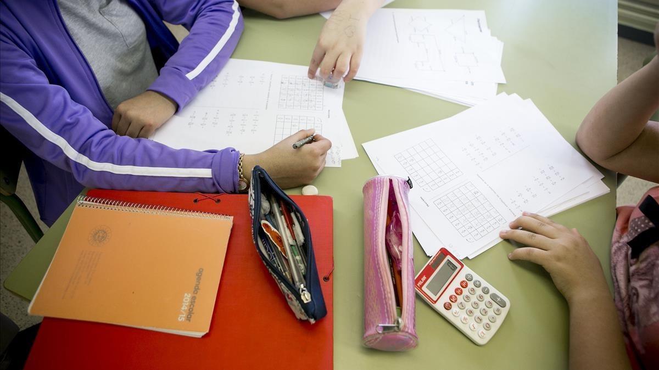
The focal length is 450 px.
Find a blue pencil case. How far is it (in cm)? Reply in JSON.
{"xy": [284, 246], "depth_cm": 51.1}
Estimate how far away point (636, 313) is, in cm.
57.2
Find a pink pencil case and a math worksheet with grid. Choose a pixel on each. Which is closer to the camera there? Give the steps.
Pink pencil case: at (386, 265), depth ≈ 48.8 cm
Math worksheet with grid: at (257, 111), depth ≈ 68.1 cm
Comparison: 48.8 < 68.1
Answer: pink pencil case
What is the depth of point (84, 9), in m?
0.653
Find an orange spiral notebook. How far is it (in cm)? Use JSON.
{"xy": [136, 268], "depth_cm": 51.1}
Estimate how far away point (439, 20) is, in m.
0.833
